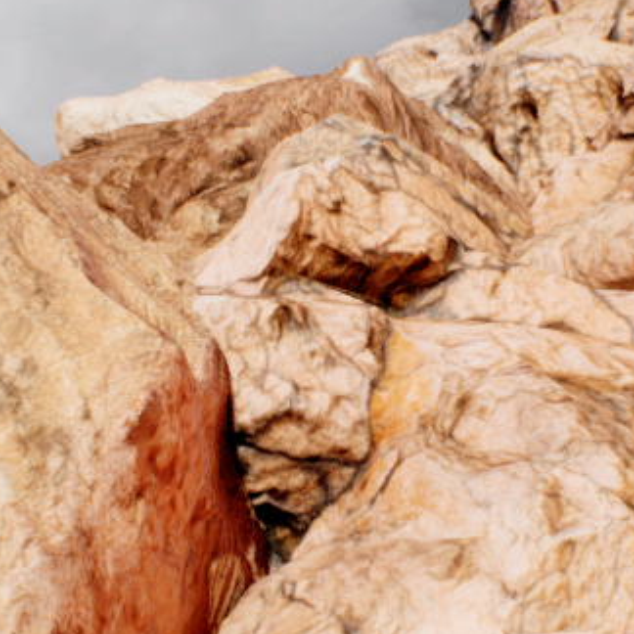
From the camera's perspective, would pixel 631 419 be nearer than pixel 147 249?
Yes

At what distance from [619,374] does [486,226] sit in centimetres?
824

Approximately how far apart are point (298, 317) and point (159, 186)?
34.3ft

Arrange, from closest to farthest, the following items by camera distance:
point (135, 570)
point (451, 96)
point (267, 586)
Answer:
point (135, 570)
point (267, 586)
point (451, 96)

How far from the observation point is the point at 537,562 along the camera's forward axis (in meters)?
8.55

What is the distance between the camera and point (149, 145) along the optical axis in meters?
23.4

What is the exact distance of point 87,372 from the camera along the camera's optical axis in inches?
297

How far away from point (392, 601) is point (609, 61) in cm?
4988

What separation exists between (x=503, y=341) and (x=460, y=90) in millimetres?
47186

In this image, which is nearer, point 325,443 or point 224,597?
point 224,597

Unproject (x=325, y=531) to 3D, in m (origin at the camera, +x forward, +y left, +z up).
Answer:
(12.79, -0.18, -4.51)

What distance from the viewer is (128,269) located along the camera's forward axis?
507 inches

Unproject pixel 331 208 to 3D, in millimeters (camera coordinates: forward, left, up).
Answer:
(15271, -340, 2553)

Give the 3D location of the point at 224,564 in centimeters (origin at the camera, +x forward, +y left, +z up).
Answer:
(1064, 163, -435)

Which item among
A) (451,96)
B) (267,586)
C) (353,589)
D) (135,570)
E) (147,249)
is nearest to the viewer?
(135,570)

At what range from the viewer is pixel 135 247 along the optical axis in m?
14.7

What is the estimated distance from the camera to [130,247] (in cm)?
1434

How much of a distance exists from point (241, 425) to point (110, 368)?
5505mm

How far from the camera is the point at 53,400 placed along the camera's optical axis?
23.6ft

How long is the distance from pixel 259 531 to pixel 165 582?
5195 mm

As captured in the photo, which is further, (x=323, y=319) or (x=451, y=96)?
(x=451, y=96)

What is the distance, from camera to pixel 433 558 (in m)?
9.22

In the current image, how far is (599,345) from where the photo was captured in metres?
12.9
